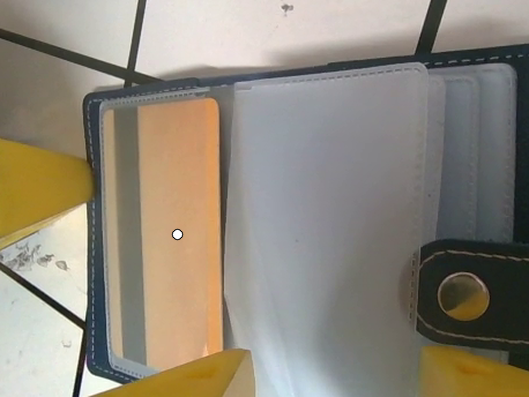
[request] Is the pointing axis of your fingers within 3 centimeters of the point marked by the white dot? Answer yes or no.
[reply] No.
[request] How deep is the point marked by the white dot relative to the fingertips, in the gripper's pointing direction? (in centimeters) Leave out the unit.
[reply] 5
